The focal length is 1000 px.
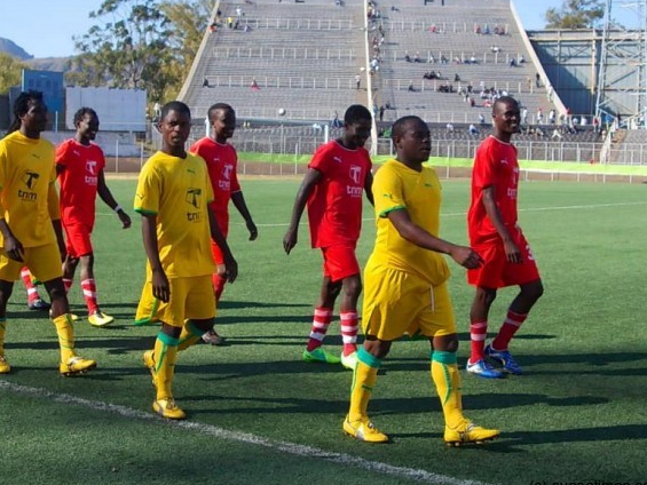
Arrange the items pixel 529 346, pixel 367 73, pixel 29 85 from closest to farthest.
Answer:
pixel 529 346 < pixel 29 85 < pixel 367 73

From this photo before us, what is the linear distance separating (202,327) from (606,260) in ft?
32.4

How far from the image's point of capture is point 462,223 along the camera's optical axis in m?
21.4

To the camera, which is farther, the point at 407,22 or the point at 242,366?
the point at 407,22

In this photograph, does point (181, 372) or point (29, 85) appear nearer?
point (181, 372)

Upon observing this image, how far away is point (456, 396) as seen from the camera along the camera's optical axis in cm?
568

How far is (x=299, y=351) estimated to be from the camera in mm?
8352

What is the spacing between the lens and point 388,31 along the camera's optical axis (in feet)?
250

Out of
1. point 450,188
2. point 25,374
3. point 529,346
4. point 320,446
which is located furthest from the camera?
point 450,188

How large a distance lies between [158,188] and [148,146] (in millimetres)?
51084

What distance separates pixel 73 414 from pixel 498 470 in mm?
2660

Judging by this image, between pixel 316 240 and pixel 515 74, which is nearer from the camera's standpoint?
pixel 316 240

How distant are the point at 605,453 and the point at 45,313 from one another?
247 inches

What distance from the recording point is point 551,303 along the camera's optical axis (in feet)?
36.0

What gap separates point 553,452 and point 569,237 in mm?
13575

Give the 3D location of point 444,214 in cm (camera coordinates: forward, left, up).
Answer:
(2387, -290, 67)

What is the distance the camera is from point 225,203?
8.97 m

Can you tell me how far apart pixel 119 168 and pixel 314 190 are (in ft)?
136

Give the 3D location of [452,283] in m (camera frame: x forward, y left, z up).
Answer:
(12.58, -1.63, -0.51)

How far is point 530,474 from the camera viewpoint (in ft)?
16.8

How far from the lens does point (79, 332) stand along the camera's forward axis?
919 centimetres

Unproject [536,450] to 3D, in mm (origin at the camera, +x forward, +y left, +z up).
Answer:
(5558, -1185, -1156)

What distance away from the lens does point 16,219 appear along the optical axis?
736 centimetres
